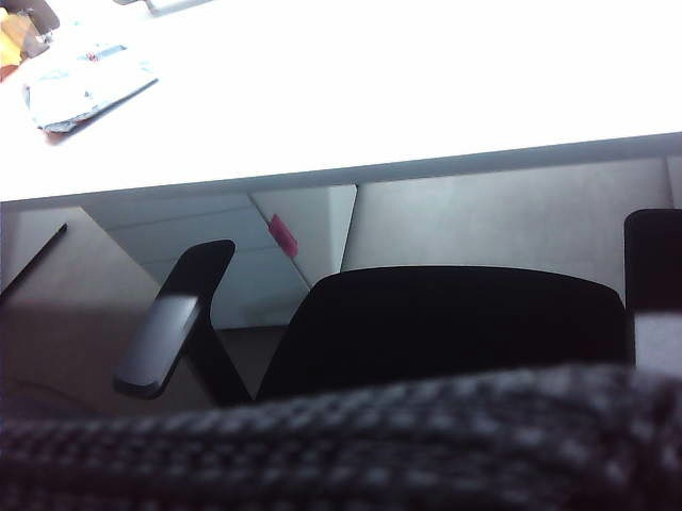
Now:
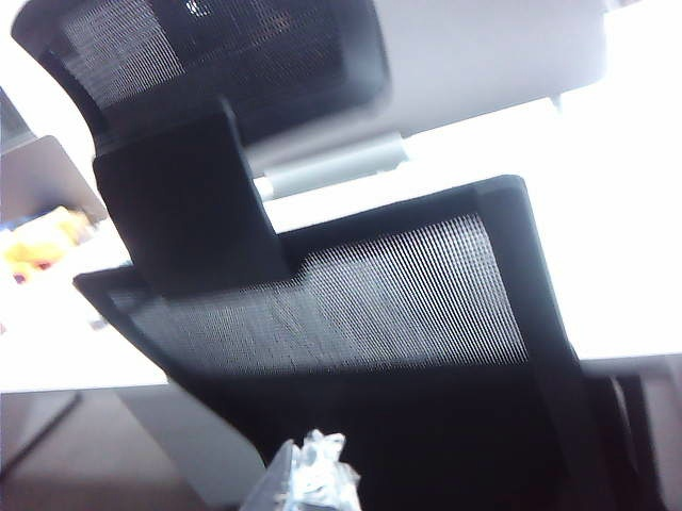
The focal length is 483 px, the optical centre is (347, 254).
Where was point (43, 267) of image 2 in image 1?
out of view
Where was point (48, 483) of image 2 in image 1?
[43, 311]
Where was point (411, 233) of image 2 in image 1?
out of view
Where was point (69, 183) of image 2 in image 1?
out of view
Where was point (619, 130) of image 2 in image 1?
out of view
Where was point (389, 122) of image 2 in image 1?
out of view
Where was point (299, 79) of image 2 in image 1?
out of view
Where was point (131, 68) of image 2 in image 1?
out of view
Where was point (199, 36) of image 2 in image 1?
out of view
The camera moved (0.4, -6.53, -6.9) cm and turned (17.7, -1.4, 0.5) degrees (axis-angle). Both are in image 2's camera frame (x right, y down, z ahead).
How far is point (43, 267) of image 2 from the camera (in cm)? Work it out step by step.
Same point in image 1: out of view, so can't triangulate
Depth ≈ 143.7 cm
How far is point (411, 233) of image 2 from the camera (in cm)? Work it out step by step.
Same point in image 1: out of view, so can't triangulate
Depth ≈ 35.4 cm
